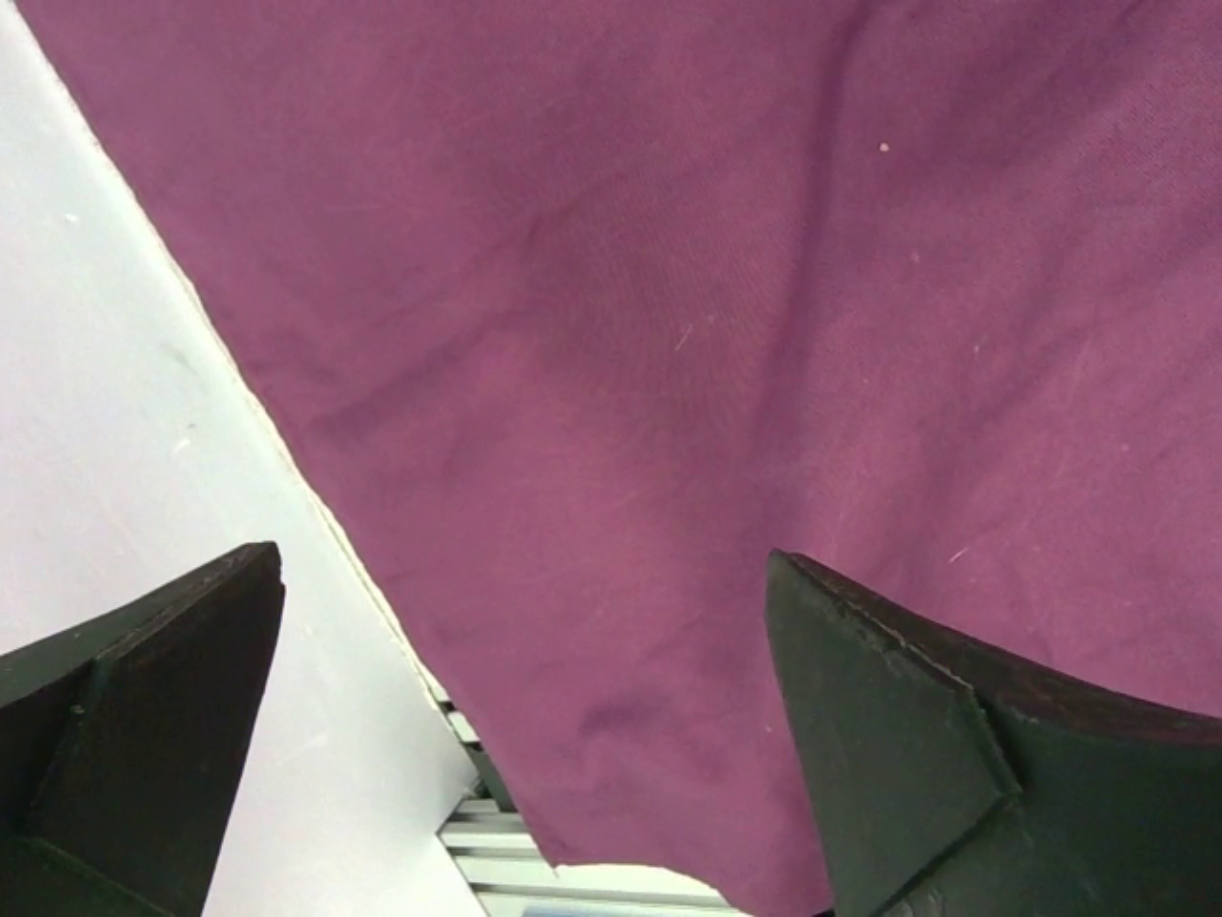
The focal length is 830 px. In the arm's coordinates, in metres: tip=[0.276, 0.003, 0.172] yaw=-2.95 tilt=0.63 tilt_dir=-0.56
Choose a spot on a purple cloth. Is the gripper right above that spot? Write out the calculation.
Purple cloth: at (694, 285)
Going straight down, the gripper lands at: (747, 332)
Gap right in the image ≈ -0.020 m
Gap up in the image ≈ 0.013 m
Image right, in the arm's axes = (cos(yaw), sin(yaw)) = (cos(-2.95), sin(-2.95)) = (-0.982, -0.190)
Image up, in the arm's axes = (-sin(yaw), cos(yaw)) = (0.190, -0.982)
Move = gap right * image right + gap up * image up = -0.020 * (-0.982, -0.190) + 0.013 * (0.190, -0.982) = (0.022, -0.009) m
Goal = tip + move = (0.276, 0.003) + (0.022, -0.009) = (0.298, -0.006) m
Length of the move = sqrt(0.022^2 + (-0.009)^2) = 0.024 m
Lined up (within 0.02 m)? 0.024 >= 0.02, so no
